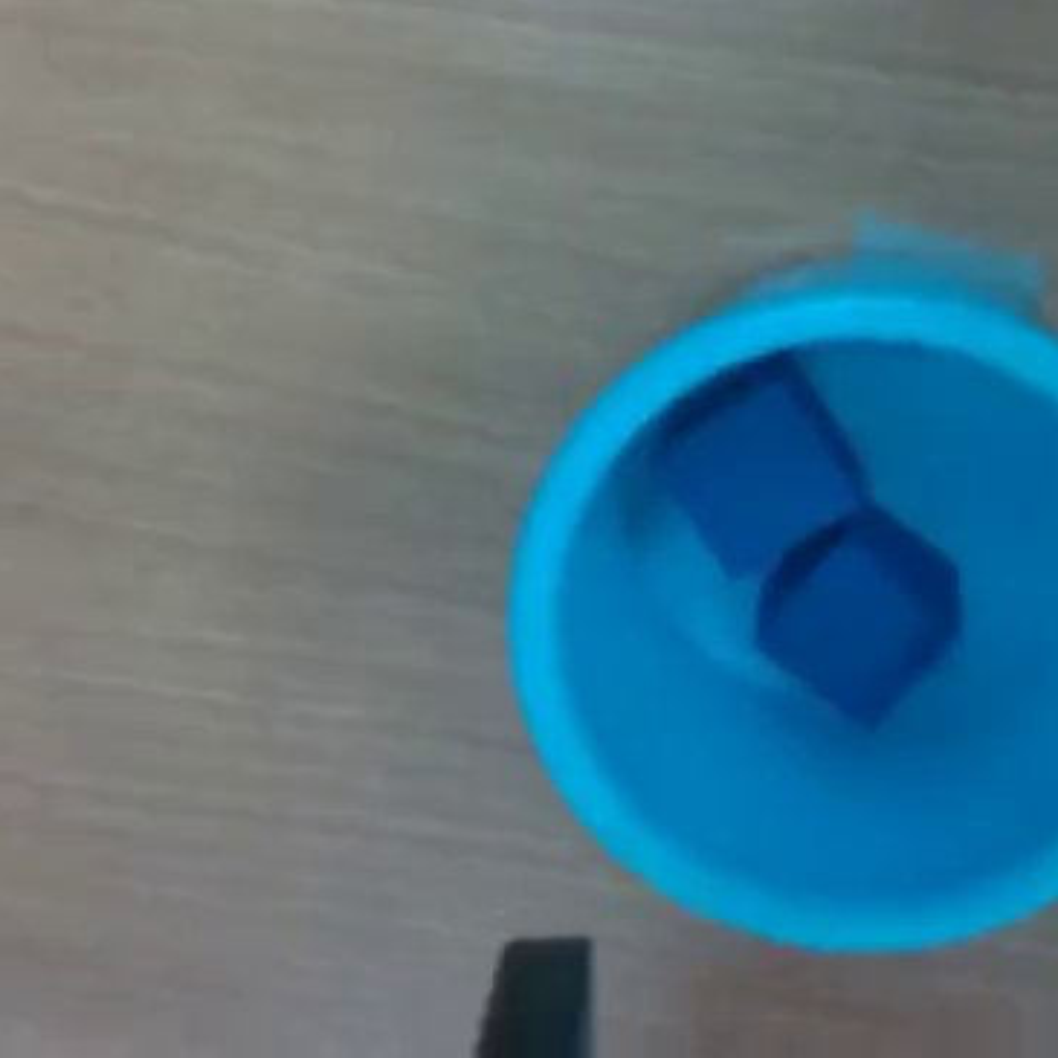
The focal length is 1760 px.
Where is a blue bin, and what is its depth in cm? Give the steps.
Location: (804, 827)
Opposite edges: (674, 337), (1051, 901)
Span in pixels = √((1051 − 674)² + (901 − 337)²) = 678 px
Actual span ≈ 9.9 cm
Distance = focal length × actual span ÷ span in pixels = 1760 × 9.9 ÷ 678 = 25.7 cm
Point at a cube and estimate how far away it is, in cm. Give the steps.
Location: (862, 610)
Opposite edges: (790, 557), (932, 663)
Span in pixels = √((932 − 790)² + (663 − 557)²) = 177 px
Actual span ≈ 2.9 cm
Distance = focal length × actual span ÷ span in pixels = 1760 × 2.9 ÷ 177 = 28.8 cm
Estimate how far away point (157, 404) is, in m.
0.325
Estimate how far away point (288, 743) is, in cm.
34.1
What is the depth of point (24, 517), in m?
0.332
